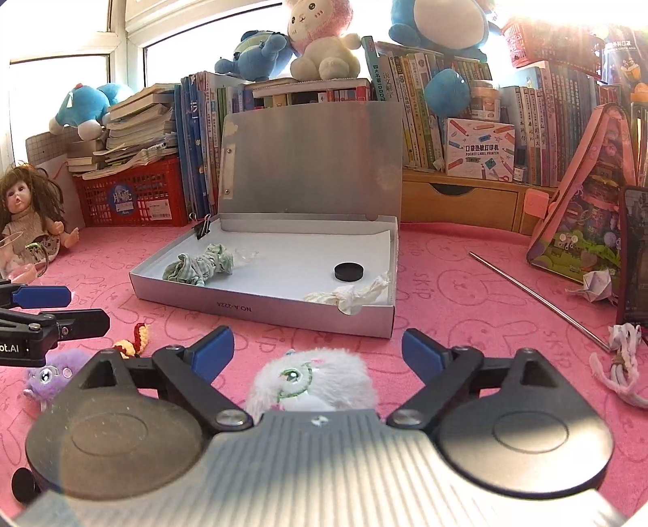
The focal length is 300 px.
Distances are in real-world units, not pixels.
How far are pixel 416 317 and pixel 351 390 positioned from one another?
5.42 inches

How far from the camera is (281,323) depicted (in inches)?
10.71

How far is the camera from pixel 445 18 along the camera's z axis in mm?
369

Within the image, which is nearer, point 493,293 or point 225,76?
point 493,293

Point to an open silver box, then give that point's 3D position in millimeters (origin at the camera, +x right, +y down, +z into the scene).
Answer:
[259,309], at (-56, 48, 271)

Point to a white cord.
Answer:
(615, 364)

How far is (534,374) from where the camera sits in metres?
0.070

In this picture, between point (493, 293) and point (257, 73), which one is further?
point (257, 73)

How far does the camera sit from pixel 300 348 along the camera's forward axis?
250 mm

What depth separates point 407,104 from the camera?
18.40 inches

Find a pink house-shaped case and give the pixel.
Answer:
[582,219]

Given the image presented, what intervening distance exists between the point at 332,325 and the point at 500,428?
0.711ft

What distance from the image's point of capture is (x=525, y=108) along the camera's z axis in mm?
367

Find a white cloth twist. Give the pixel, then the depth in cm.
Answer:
[352,295], 27.5 cm

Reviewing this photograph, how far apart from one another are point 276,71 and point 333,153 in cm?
24.2

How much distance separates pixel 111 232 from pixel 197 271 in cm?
43.2

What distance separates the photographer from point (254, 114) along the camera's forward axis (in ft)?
1.578

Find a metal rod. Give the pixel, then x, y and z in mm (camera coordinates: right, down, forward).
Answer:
(534, 295), at (250, 44, 285)

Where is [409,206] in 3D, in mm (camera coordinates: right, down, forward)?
(146, -83, 474)

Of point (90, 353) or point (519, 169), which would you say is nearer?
point (90, 353)

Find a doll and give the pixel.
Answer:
[30, 215]

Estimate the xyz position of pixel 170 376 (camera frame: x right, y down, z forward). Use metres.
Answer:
(-0.041, 0.032, 0.070)

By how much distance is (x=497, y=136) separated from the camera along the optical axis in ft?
1.293
